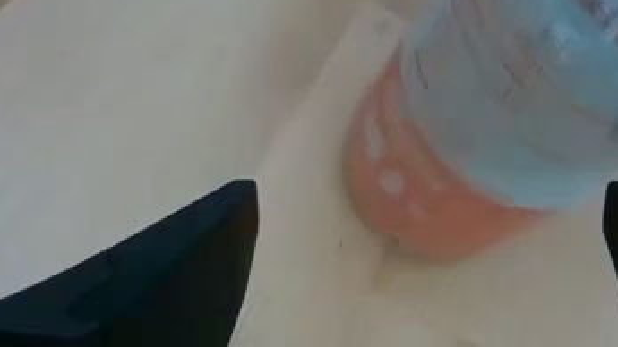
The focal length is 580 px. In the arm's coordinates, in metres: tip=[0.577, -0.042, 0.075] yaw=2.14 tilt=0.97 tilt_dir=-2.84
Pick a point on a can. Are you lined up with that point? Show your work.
Can: at (584, 43)
Spot straight below the gripper: (321, 296)
Gap right in the picture ≈ 0.012 m
Gap up in the picture ≈ 0.016 m
Picture right, in the arm's axes = (cos(yaw), sin(yaw)) = (cos(2.14), sin(2.14)) = (-0.539, 0.842)
Picture up, in the arm's axes = (-sin(yaw), cos(yaw)) = (-0.842, -0.539)
Move = gap right × picture right + gap up × picture up = 0.012 × (-0.539, 0.842) + 0.016 × (-0.842, -0.539) = (-0.020, 0.001) m
Goal = tip + move = (0.577, -0.042) + (-0.020, 0.001) = (0.557, -0.041) m
Distance to move = √((-0.020)² + 0.001²) = 0.02002 m
Lined up (within 0.02 m)? 0.02002 ≥ 0.02, so no
